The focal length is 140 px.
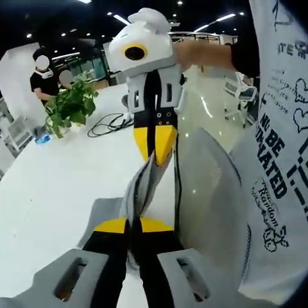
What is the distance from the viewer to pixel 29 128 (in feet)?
6.16

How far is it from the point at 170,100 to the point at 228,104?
3.17 m

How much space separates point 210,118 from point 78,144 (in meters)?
2.24

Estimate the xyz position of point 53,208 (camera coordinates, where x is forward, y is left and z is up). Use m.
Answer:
(0.371, 0.368, -0.203)

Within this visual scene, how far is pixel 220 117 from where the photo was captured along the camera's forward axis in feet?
7.42

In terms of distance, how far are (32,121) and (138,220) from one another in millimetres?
3239

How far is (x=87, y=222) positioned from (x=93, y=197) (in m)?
0.09

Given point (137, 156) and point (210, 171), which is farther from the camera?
point (137, 156)

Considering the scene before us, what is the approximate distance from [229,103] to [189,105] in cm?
101.8

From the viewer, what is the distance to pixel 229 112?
237.8 centimetres

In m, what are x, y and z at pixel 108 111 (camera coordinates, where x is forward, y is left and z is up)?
(0.930, 0.333, 0.318)

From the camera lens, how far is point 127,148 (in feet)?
1.90

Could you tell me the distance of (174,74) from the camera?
0.503 feet

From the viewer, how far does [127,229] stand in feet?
0.31

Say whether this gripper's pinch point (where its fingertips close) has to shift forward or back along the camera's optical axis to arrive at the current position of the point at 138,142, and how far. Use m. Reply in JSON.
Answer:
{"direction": "forward", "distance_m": 0.048}

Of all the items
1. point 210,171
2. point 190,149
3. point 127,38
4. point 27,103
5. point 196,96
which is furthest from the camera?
point 196,96

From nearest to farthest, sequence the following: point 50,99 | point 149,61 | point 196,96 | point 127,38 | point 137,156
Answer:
point 127,38
point 149,61
point 137,156
point 50,99
point 196,96

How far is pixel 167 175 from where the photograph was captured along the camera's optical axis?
17.81 inches

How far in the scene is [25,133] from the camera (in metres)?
1.77

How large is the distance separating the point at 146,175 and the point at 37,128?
1.05 meters

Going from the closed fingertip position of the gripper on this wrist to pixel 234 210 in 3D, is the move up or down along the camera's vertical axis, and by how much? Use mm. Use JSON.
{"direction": "down", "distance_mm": 48}

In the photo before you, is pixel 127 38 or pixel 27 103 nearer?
pixel 127 38

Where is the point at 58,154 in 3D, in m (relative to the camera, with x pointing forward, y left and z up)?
(0.619, 0.523, 0.000)

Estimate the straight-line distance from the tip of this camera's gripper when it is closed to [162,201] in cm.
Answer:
27.6

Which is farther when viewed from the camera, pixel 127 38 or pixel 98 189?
pixel 98 189

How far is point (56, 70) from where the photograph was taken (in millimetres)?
1135

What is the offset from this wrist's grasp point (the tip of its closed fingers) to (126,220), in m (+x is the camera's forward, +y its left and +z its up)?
(-0.021, 0.005, -0.003)
